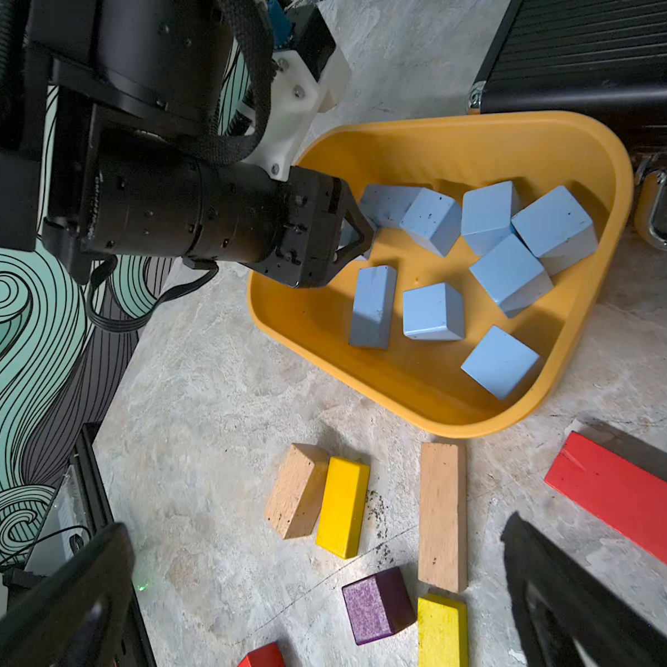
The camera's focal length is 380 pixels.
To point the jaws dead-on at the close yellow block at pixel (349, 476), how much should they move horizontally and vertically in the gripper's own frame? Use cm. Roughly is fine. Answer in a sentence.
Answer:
The sideways and vertical offset from the gripper's axis to the close yellow block at pixel (349, 476) is 3 centimetres right and 12 centimetres down.
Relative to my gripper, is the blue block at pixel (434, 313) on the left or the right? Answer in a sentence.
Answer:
In the photo, the blue block at pixel (434, 313) is found to the right of the gripper.
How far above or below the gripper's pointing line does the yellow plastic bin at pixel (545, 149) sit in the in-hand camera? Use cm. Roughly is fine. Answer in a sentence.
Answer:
Looking through the wrist camera, the vertical separation between the gripper's forward line and the yellow plastic bin is 8 centimetres up.
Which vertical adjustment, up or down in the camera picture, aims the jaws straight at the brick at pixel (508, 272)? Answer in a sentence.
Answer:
In this camera frame, the fingers aim at the brick at pixel (508, 272) once they move up.
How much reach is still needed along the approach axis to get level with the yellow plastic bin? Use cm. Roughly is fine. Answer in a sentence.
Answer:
To be level with the yellow plastic bin, the gripper must still advance 16 centimetres.
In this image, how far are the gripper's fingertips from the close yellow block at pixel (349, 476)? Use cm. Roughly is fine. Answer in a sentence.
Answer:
The Euclidean distance from the gripper fingertips to the close yellow block at pixel (349, 476) is 18 centimetres.
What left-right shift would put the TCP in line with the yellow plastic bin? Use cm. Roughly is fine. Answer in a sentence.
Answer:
The lateral move that lines the hand up with the yellow plastic bin is 13 centimetres right.
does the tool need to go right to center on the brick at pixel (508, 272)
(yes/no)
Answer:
Yes
